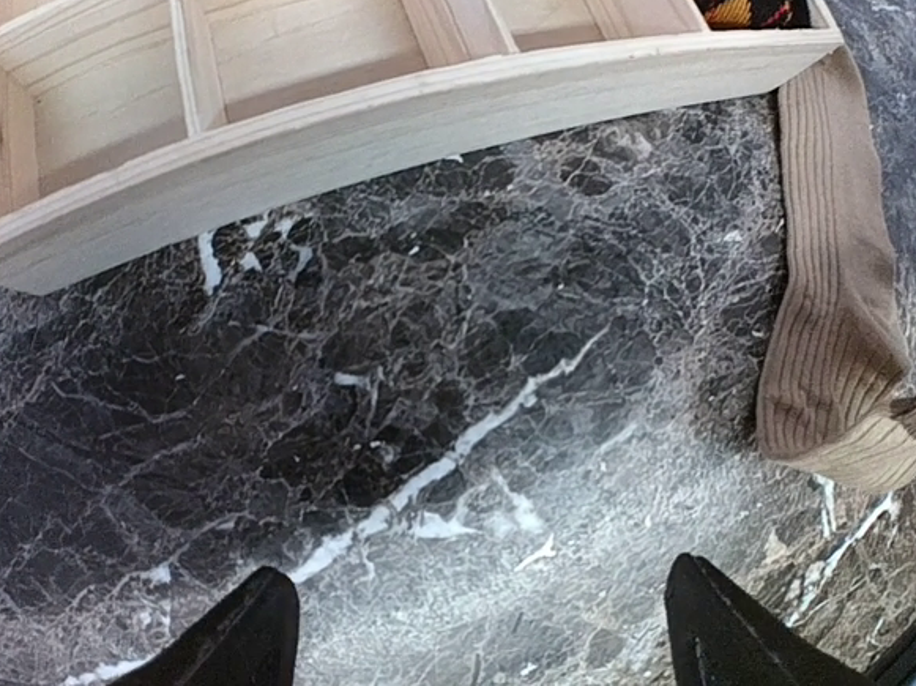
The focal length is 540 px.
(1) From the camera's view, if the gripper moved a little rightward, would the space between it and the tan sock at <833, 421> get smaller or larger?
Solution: smaller
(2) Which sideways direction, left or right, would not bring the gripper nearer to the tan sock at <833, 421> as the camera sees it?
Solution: left
